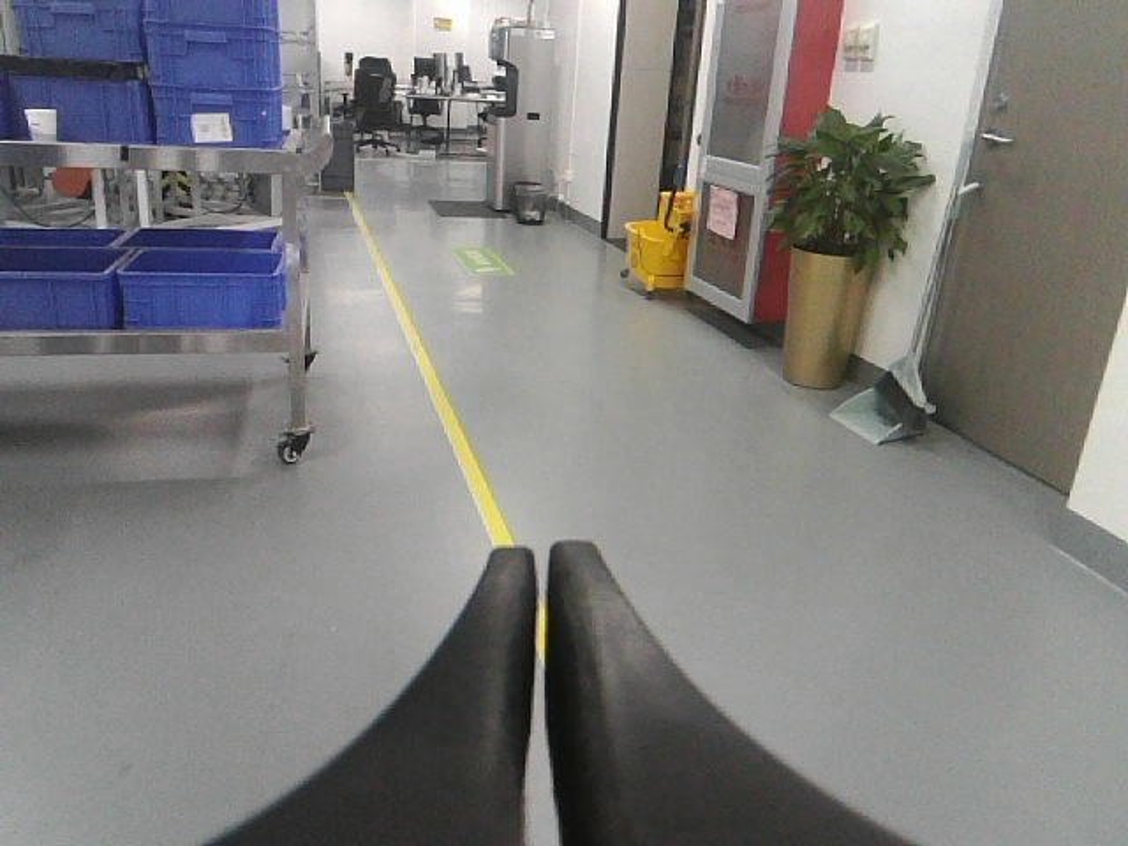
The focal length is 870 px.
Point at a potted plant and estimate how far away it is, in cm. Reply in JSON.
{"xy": [848, 177], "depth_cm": 309.6}
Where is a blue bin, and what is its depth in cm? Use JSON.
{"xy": [173, 289], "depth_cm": 232.0}
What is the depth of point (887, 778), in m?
1.490
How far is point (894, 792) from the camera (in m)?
1.459
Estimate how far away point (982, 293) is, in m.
2.862
